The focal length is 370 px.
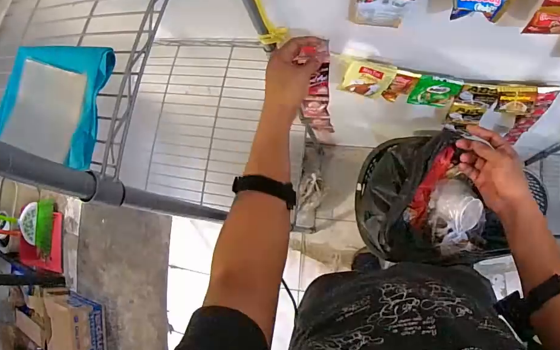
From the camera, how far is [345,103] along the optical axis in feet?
3.51

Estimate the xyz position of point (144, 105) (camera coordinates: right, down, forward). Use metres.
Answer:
(-0.293, -0.132, 0.740)

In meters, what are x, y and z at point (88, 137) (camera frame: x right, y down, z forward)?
(-0.165, -0.025, 0.282)

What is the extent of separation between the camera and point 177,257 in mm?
1559

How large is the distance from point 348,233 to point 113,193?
3.998 feet

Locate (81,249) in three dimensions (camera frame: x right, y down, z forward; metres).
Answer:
(-1.075, 0.406, 1.737)

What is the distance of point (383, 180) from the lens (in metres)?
0.96

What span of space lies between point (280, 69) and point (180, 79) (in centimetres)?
30.8

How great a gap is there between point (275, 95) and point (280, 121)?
0.04 metres

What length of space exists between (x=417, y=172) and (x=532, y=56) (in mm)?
406

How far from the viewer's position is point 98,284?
1667 mm

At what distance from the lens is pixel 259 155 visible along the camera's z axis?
481 mm

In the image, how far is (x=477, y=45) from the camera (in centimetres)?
56.7

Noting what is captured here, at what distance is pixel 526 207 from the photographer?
0.42m

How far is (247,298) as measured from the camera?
375 millimetres

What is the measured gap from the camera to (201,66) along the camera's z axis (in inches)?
28.45
